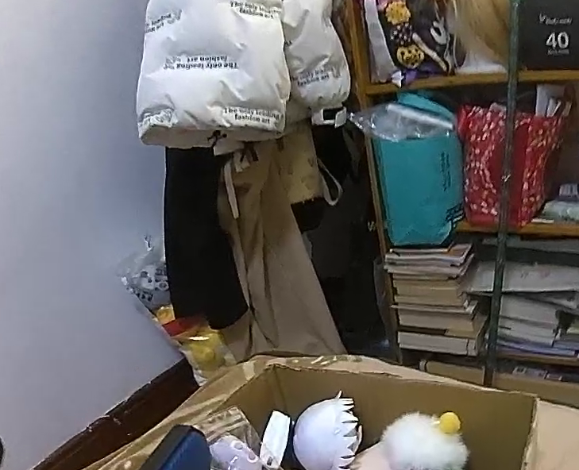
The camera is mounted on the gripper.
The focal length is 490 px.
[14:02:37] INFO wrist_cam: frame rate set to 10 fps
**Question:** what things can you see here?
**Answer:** there's a white puffer jacket and trousers hanging up, shelves with bags and stacks of books, and an open box holding a fluffy white thing and other small items.

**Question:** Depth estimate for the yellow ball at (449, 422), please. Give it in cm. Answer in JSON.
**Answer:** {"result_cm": 31.7}

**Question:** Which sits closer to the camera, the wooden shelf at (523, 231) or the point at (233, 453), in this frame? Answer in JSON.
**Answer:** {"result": "point at (233, 453)"}

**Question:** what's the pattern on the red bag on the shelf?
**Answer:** it's covered in small, light-coloured marks on a red background.

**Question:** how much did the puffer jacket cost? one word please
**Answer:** unknown

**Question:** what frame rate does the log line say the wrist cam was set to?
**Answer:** it was set to 10 fps.

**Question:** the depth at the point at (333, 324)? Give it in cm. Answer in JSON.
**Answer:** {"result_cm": 121.7}

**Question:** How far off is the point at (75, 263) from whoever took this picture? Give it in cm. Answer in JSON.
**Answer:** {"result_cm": 120.4}

